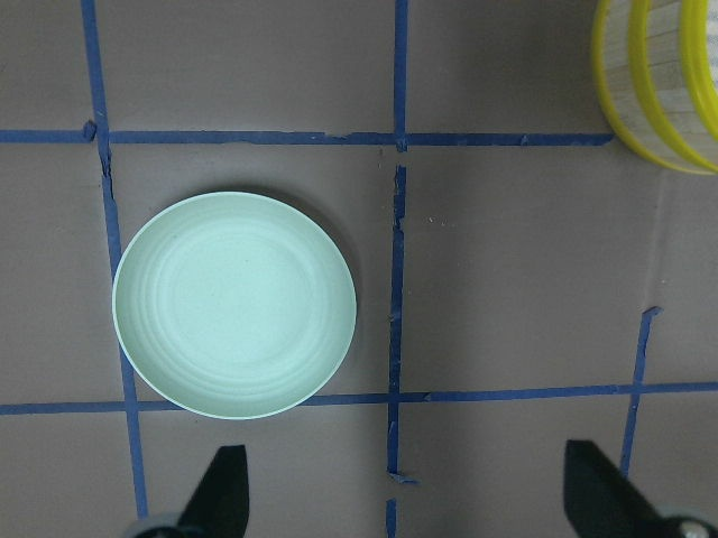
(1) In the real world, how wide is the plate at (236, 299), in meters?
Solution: around 0.201m
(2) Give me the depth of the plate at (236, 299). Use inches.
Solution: around 18.0in
